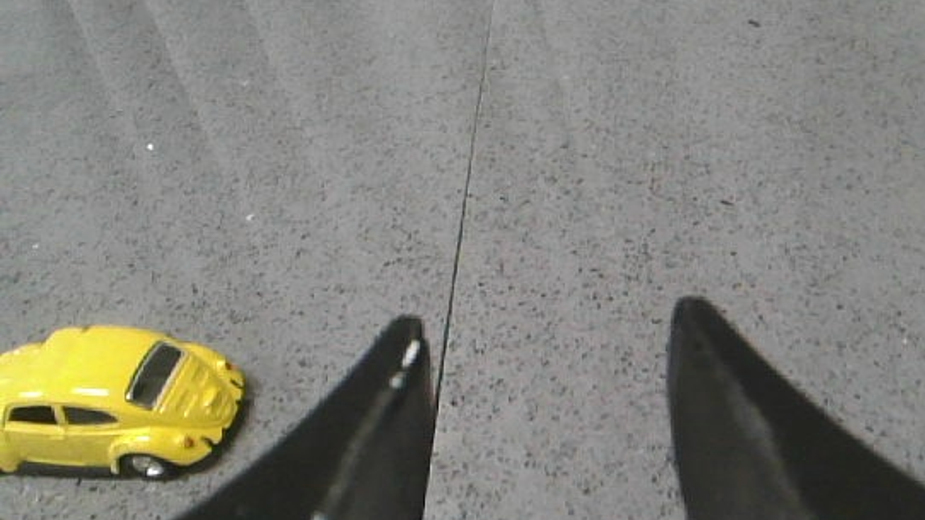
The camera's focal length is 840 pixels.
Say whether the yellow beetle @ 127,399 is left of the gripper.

Yes

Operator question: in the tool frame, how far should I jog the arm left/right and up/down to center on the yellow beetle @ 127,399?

14.6 centimetres left; 11.4 centimetres down

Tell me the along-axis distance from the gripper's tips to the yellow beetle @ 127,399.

About 14.2 centimetres

